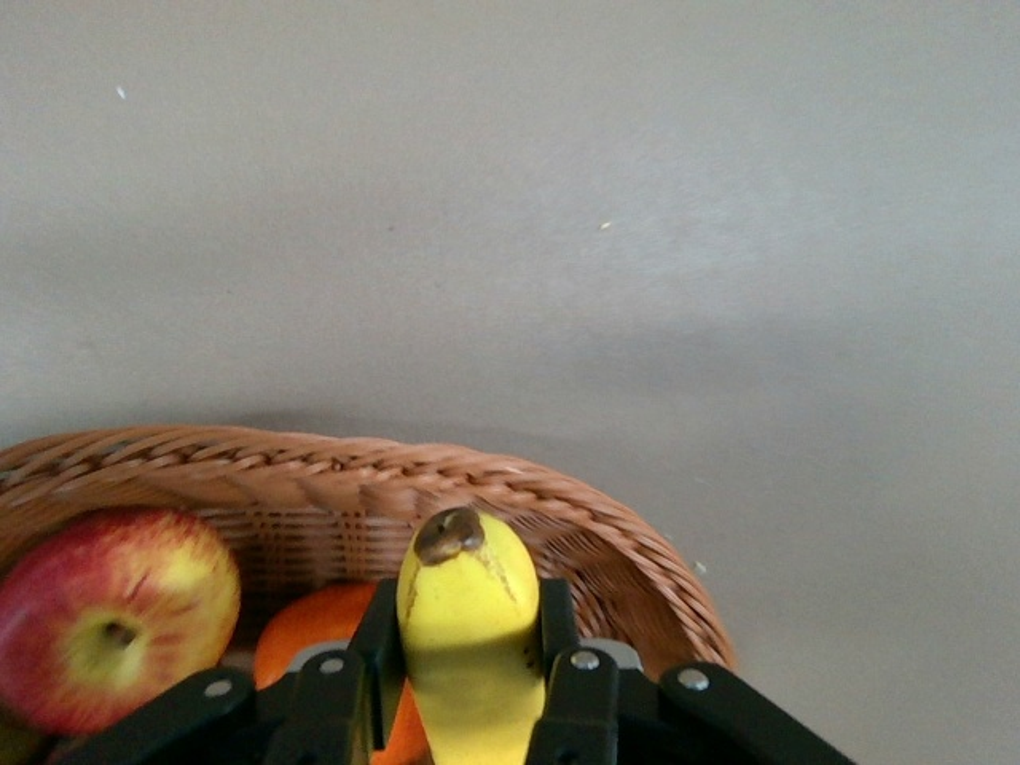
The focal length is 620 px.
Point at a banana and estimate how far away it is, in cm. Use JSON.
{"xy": [469, 580], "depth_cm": 12.6}
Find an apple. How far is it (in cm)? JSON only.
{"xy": [121, 606], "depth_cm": 19.2}
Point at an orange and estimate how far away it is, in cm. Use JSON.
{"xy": [327, 614], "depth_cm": 22.5}
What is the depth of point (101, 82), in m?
0.24
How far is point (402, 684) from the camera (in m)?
0.14
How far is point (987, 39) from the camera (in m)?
0.32
